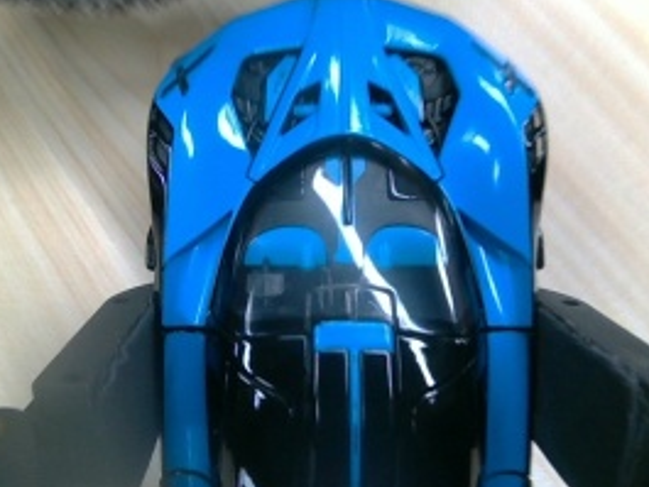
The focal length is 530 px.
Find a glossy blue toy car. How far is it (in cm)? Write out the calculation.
Position in the image: (346, 145)
Edge pixels: (155, 287), (532, 287)
Apparent span = 532 − 155 = 377 px
True span ≈ 5.7 cm
Distance = focal length × true span / apparent span = 530 × 5.7 / 377 = 8.0 cm
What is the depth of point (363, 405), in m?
0.072
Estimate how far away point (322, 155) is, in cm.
7.9
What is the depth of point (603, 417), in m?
0.068
